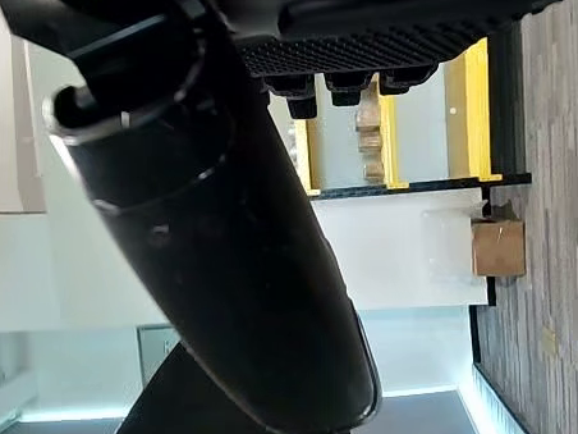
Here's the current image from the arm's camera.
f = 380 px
Checking: how far is pixel column 266, row 416 from my camera right now? (Unit: inches) Round it.
=> Looks like 3 in.
need distance pixel column 273, row 169 to pixel column 276, row 301
(Unit: inches) Round it.
=> approx 1 in
What's the distance to pixel column 276, row 301 from the camera position? (Unit: inches) Round it.
=> I'd estimate 3 in.
What's the depth of pixel column 289, row 59 in this frame? (Unit: inches) Round it.
=> I'd estimate 3 in.
